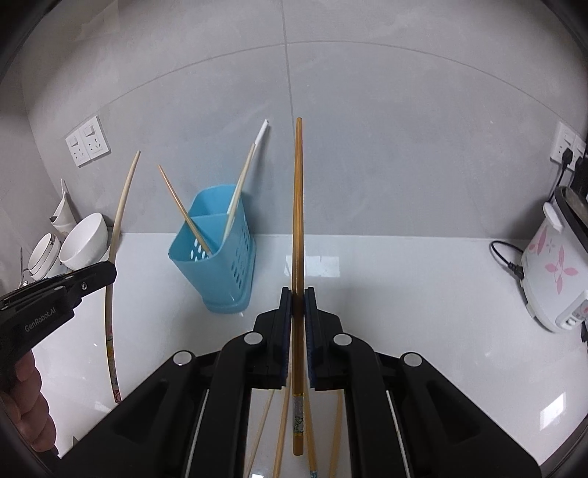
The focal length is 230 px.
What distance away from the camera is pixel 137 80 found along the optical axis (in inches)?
8.80

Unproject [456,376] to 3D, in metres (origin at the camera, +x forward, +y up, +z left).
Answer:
(0.221, -0.197, -0.227)

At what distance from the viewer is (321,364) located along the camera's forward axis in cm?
6.6

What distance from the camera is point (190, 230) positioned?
1.013 feet

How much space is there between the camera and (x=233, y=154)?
0.327 meters

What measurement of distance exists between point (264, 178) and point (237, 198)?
0.259 feet

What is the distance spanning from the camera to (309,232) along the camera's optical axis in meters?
0.433

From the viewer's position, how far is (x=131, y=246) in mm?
462

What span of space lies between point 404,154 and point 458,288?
24.8 cm

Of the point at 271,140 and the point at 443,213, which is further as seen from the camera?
the point at 443,213

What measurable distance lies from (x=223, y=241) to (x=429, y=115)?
326 mm

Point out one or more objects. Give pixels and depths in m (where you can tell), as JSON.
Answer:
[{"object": "glossy white worktop", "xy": [423, 294], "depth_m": 0.326}, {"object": "flowered rice cooker", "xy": [551, 272]}]

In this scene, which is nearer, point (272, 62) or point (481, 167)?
point (272, 62)

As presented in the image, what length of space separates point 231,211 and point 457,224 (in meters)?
0.417

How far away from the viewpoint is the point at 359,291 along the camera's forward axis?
0.345m

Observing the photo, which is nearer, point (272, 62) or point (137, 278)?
point (272, 62)

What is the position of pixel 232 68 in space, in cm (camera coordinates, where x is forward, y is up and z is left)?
(22.9, 22.7, 8.9)

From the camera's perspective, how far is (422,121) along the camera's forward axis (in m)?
0.254
